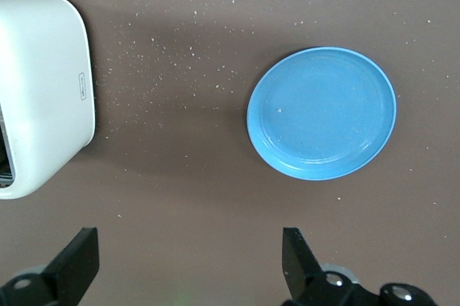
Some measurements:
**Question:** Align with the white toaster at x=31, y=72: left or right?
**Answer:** left

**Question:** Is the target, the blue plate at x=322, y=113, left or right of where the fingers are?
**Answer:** right

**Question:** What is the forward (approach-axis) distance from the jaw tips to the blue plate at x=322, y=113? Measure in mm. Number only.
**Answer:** 282

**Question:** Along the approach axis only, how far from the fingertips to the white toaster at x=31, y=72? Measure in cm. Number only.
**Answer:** 16.0

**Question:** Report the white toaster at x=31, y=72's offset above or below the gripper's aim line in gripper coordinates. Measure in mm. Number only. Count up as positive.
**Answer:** 93

